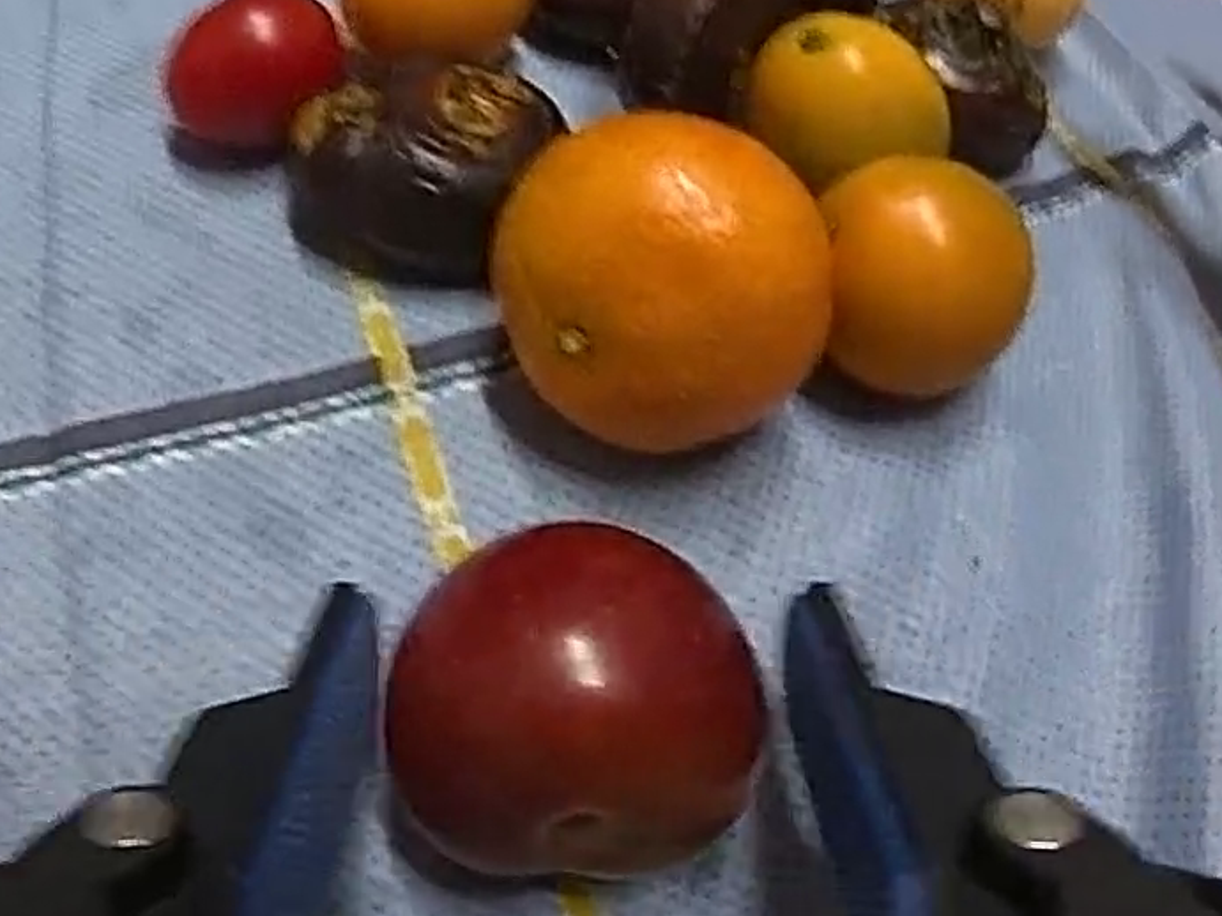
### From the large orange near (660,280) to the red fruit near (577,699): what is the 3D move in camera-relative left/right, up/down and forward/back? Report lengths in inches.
0.4in to the left, then 1.6in down, then 1.2in back

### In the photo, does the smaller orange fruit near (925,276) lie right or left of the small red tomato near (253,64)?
Right

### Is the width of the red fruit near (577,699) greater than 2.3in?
No

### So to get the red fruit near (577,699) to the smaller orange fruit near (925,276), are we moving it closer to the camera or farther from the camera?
Farther

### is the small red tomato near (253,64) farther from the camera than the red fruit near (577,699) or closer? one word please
Farther

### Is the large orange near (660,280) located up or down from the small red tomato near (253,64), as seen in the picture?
Down

